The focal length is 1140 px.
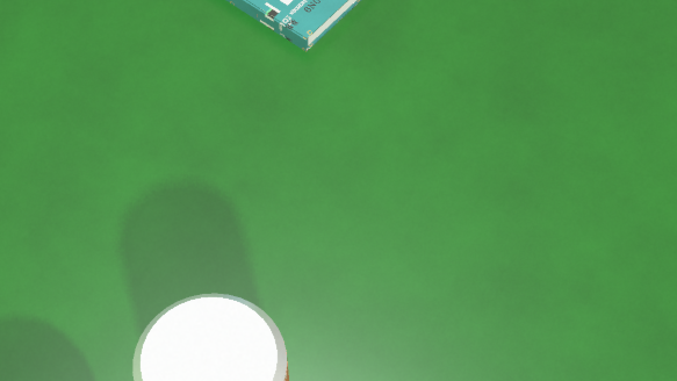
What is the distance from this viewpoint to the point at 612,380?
605 millimetres

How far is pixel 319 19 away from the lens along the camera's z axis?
723 millimetres

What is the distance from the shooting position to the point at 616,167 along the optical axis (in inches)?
26.66

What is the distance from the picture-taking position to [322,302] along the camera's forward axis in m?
0.629

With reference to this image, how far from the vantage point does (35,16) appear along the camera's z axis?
0.742 metres

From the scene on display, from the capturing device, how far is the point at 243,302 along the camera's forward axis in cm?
49.4

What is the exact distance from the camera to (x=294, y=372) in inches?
23.89

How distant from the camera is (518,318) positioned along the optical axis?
2.048 ft

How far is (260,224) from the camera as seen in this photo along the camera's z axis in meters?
0.656
